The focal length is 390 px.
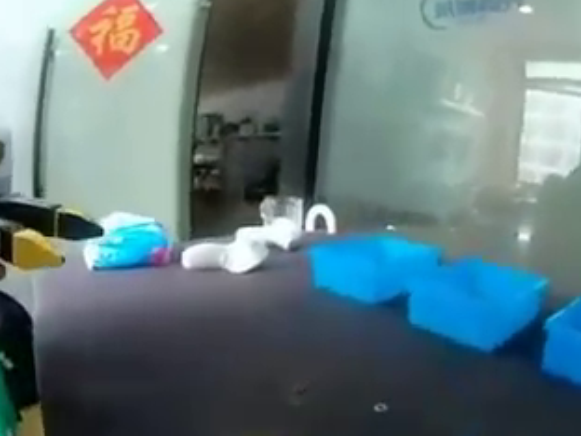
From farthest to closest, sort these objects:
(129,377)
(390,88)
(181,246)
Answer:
(390,88) → (181,246) → (129,377)

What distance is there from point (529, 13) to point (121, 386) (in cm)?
79.5

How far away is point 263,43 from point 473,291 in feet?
3.971

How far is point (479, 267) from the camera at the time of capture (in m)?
0.486

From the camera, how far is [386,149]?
2.801 feet

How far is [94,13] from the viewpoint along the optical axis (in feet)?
4.730

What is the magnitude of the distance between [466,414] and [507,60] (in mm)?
622

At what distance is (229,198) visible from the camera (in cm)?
169.7

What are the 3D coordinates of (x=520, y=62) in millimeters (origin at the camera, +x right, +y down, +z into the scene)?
(388, -293, 577)

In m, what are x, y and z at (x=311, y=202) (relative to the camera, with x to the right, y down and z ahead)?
(0.056, -0.041, 1.037)

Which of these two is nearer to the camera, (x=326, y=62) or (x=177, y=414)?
(x=177, y=414)

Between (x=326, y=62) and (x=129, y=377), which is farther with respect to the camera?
(x=326, y=62)

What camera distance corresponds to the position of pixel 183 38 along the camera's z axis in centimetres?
167.7

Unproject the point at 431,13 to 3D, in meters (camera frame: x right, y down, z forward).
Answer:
(0.272, -0.447, 0.727)

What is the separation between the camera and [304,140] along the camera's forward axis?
1.009 meters

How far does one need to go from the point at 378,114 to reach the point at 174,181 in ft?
3.873

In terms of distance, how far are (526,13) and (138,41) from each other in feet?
5.156

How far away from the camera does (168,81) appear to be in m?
1.688

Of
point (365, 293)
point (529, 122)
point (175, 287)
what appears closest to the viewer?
point (365, 293)

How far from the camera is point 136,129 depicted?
1.661 m

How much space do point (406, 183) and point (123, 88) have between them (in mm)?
1377

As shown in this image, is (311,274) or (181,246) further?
(181,246)

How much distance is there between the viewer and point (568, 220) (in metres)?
0.527
